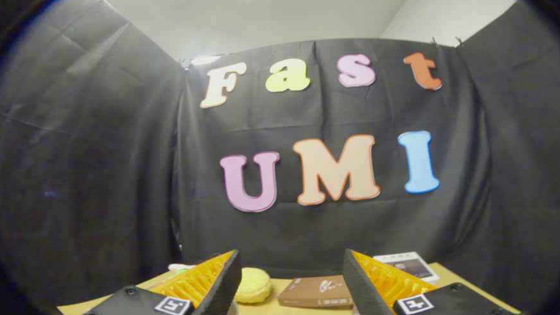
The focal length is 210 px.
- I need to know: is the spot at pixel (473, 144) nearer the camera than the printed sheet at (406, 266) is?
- no
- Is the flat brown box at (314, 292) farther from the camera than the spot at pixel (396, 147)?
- no
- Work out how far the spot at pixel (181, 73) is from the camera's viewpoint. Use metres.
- 1.241 m
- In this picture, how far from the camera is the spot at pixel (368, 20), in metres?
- 1.522 m
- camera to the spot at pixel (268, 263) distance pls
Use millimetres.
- 874 mm
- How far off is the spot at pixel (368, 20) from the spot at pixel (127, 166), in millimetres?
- 2351 mm
